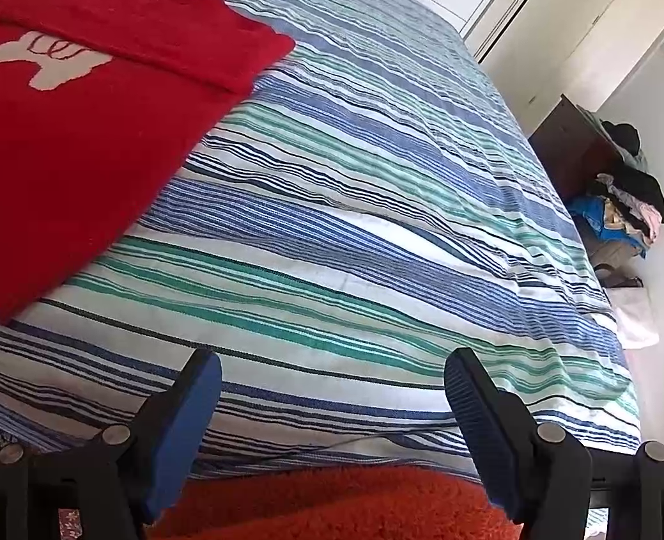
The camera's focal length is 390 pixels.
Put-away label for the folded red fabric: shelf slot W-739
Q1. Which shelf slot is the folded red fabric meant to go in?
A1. The folded red fabric should go in shelf slot W-739.

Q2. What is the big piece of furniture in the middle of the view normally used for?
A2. Sleeping or resting

Q3. Could you check which is nearer to the camera, the point at (576, 83) or the point @ (43, 59)?
A3. point @ (43, 59)

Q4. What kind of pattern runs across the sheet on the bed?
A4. The sheet has stripes in blue, green, white and dark tones.

Q5. Say which is nearer to the lens: the point at (230, 375) or the point at (240, 253).
A5. point at (230, 375)

Q6. Distance of the point @ (5, 145) from the lens? Use m.
A6. 0.178

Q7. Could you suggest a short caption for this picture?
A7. Gripper facing a neatly spread bed

